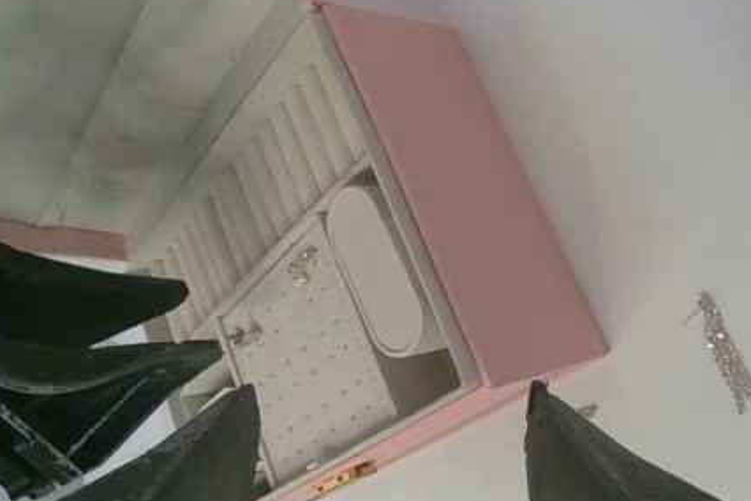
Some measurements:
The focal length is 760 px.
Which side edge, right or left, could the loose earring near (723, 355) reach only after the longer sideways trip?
left
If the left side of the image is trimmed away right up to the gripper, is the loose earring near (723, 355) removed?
no
